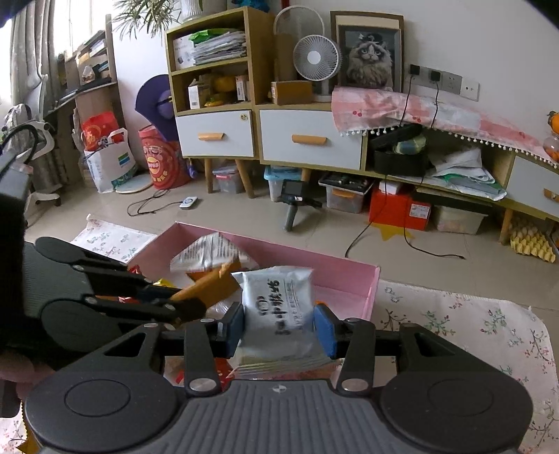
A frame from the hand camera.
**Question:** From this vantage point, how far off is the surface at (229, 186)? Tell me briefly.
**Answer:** The surface at (229, 186) sits about 113.0 centimeters away.

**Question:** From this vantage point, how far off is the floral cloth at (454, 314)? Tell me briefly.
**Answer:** The floral cloth at (454, 314) sits about 22.6 centimeters away.

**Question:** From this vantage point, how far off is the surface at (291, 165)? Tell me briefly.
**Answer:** The surface at (291, 165) sits about 91.4 centimeters away.

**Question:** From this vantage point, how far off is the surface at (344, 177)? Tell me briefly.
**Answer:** The surface at (344, 177) sits about 90.6 centimeters away.

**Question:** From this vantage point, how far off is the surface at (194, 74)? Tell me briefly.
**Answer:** The surface at (194, 74) sits about 90.2 centimeters away.

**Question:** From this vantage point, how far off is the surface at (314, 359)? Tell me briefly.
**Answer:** The surface at (314, 359) sits about 12.9 centimeters away.

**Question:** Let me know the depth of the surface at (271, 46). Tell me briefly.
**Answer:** 77.8 centimeters or so.

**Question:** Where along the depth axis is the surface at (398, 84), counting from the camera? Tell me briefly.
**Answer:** 78.9 centimeters or so.

